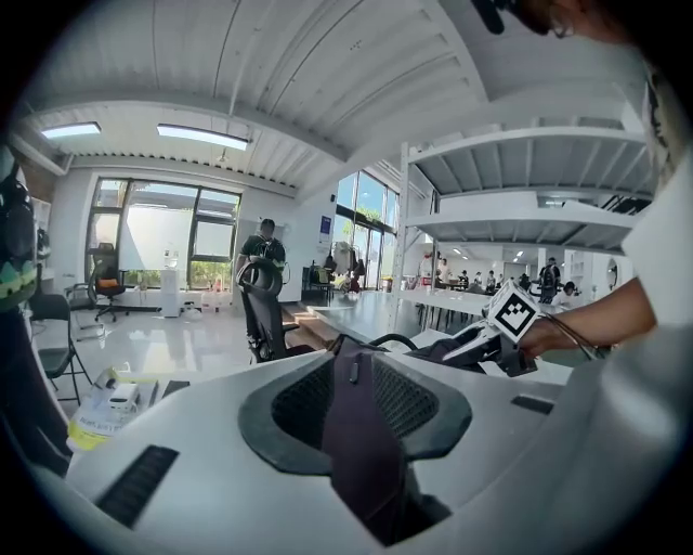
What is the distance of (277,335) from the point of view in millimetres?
636

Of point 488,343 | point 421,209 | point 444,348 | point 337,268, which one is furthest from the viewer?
point 421,209

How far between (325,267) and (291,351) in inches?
131.84

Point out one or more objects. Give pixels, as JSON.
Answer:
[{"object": "dark strap", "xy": [363, 435]}]

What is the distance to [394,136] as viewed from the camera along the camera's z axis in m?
1.56

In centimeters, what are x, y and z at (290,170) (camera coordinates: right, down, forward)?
(-117.1, -210.8, 281.8)

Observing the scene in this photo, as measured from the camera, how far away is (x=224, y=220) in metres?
2.99

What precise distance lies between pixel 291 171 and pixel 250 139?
108.9 cm

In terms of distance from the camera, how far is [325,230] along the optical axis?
432.5cm

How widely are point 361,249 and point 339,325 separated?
3.54m

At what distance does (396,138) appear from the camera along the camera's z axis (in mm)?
1551

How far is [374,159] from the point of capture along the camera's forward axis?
6.461ft

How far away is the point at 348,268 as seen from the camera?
15.686 feet

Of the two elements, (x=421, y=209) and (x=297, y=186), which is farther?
(x=421, y=209)

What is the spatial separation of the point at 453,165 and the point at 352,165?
172.2 cm

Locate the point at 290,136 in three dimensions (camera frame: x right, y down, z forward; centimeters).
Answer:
(-73.6, -175.8, 160.6)

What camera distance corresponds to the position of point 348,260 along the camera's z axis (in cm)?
473.8

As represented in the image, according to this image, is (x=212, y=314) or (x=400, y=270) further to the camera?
(x=212, y=314)
